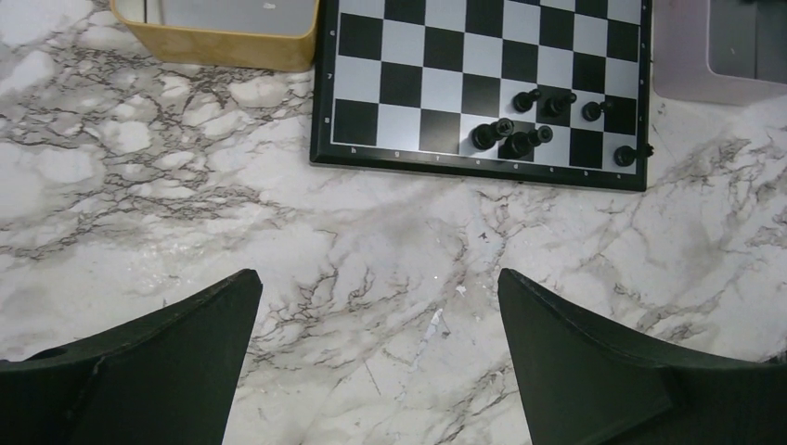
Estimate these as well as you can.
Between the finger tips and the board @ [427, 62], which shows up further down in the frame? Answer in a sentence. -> The finger tips are further down in the frame.
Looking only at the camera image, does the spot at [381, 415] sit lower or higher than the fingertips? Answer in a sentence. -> The spot at [381, 415] is lower in the camera image.
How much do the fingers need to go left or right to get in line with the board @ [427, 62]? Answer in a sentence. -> In the left-right direction, the board is displaced from the claw by 3.1 centimetres to the right.
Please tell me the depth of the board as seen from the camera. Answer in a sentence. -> Along the camera's viewing axis, the board is 30.0 centimetres out.
